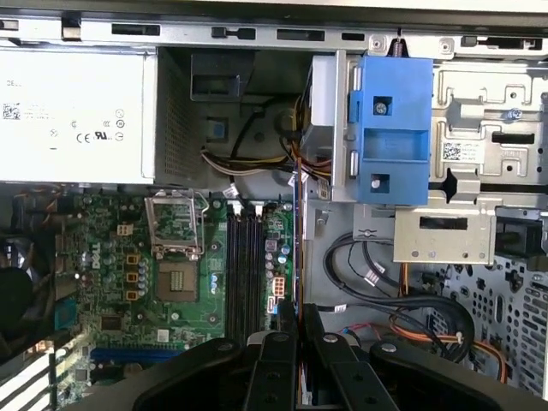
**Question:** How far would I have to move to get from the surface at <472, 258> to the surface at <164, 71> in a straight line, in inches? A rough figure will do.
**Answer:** Close to 9 inches.

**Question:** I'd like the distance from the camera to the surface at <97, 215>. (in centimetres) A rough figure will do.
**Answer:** The camera is 34 centimetres from the surface at <97, 215>.

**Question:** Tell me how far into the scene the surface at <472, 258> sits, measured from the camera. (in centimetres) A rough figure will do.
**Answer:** 20 centimetres from the camera.

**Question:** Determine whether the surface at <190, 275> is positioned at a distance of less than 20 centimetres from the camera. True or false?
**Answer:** false

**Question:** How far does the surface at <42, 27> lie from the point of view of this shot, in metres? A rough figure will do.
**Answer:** Around 0.19 metres.

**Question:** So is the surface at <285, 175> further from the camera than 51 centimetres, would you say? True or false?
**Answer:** false

